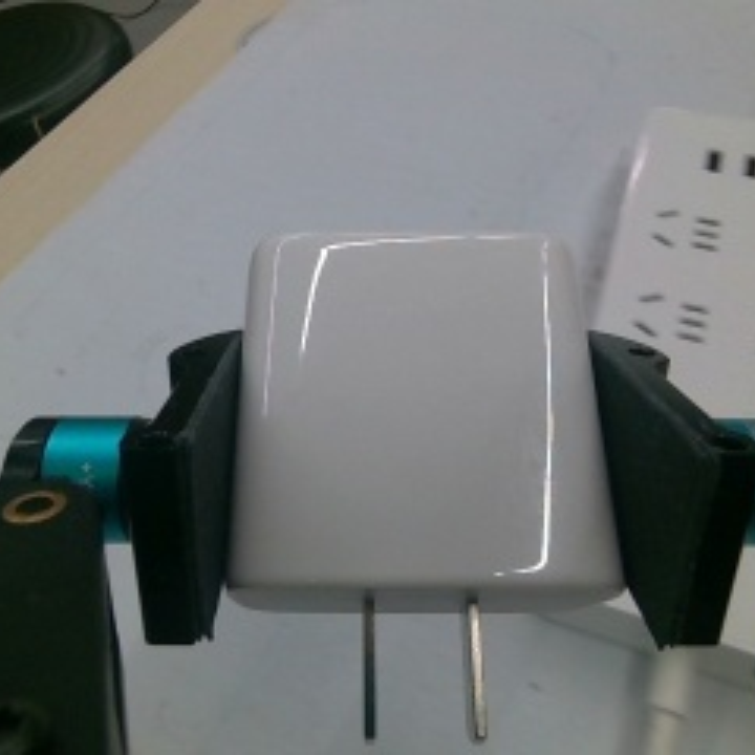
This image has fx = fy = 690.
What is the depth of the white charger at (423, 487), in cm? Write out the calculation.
Real span ≈ 4.8 cm
Edges: (237, 487), (605, 487)
Apparent span = 605 − 237 = 368 px
Distance from the camera = focal length × real span / apparent span = 690 × 4.8 / 368 = 9.0 cm
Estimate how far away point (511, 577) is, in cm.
8.3
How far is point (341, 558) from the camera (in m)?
0.09
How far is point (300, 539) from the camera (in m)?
0.09
